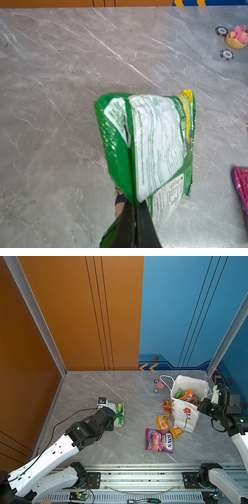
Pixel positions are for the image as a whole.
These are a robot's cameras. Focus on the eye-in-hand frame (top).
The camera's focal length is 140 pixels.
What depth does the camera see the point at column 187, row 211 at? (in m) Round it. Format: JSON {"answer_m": 0.26}
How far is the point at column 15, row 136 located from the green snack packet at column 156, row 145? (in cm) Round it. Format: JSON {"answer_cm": 35}
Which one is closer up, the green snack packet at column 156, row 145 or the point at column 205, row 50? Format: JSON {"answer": "green snack packet at column 156, row 145"}
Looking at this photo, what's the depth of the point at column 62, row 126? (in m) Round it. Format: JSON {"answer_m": 0.33}
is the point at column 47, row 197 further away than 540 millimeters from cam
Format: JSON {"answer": false}
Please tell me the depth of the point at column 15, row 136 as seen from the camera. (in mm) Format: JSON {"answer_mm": 326}
